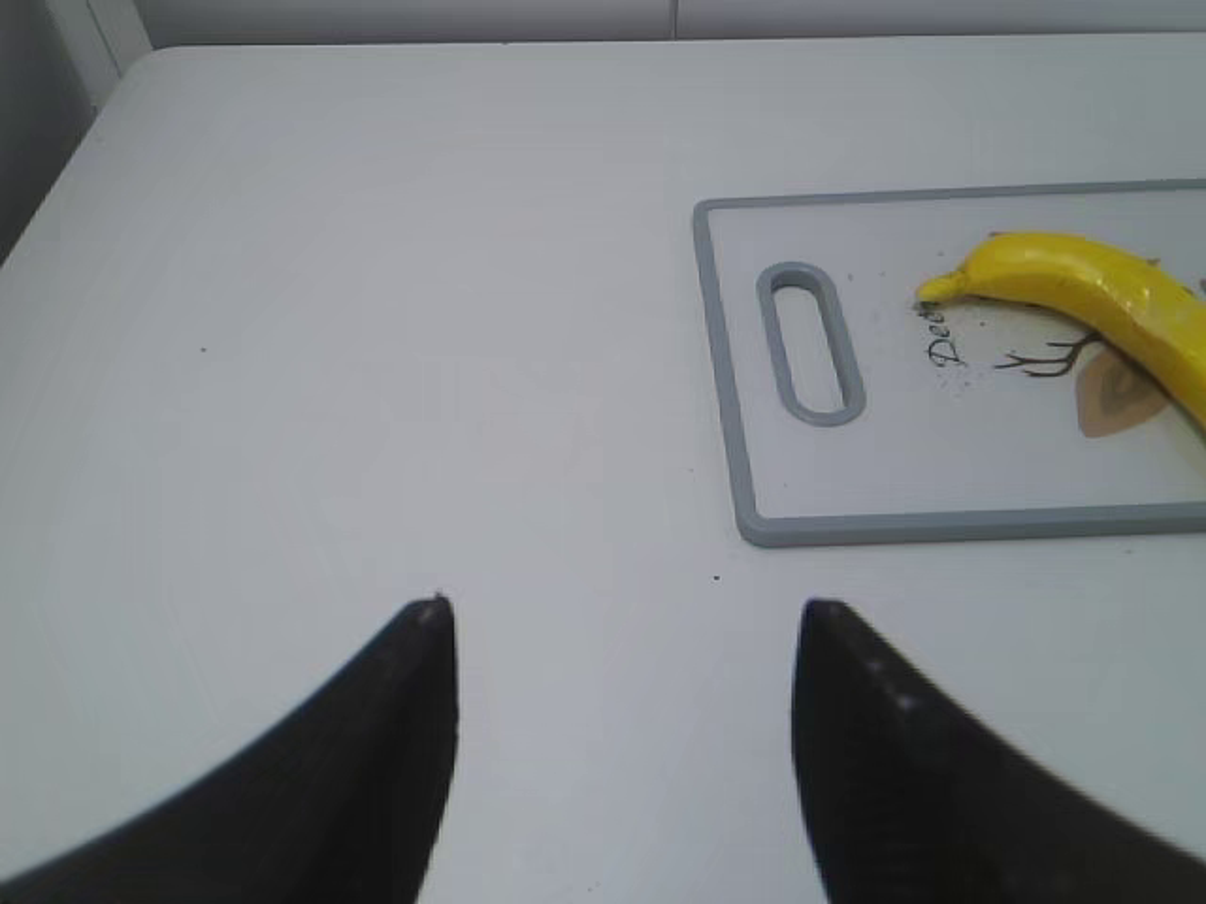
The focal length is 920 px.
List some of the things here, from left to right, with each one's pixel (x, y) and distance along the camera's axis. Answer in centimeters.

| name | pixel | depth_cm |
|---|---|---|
| gray cutting board | [948, 441] | 41.6 |
| yellow banana | [1140, 309] | 42.6 |

